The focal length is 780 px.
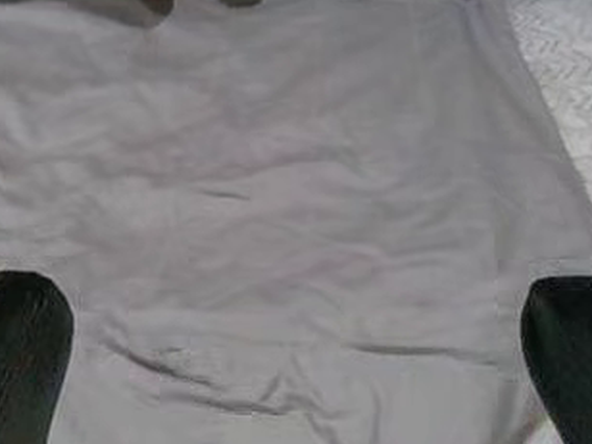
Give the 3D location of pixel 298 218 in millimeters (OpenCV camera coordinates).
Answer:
(2, -2, 608)

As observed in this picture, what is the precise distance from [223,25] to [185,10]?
0.08m

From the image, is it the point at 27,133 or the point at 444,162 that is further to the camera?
the point at 27,133

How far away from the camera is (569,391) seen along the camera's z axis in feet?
0.31

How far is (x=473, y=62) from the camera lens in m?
0.80

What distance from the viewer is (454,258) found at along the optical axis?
529 mm

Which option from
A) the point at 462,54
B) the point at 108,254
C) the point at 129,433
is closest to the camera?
the point at 129,433

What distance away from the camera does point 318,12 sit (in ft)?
3.10

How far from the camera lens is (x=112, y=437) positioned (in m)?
0.39

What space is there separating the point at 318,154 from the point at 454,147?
116 millimetres

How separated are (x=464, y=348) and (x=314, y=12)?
23.96 inches

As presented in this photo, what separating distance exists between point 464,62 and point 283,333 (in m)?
0.44

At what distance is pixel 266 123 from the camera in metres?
0.74

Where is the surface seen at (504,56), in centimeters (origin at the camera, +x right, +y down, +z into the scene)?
(21.4, -16.9, 82.2)

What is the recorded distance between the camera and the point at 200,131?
0.74m

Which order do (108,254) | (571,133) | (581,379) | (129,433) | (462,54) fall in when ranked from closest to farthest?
(581,379) < (129,433) < (108,254) < (571,133) < (462,54)

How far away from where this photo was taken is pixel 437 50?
2.742 feet

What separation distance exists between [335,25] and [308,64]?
102mm

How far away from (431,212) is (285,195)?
0.12 metres

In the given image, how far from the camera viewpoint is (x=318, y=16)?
935 mm

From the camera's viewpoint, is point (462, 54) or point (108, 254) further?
point (462, 54)

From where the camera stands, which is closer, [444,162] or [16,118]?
[444,162]

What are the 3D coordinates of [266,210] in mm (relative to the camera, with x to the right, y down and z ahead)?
(-24, -8, 620)
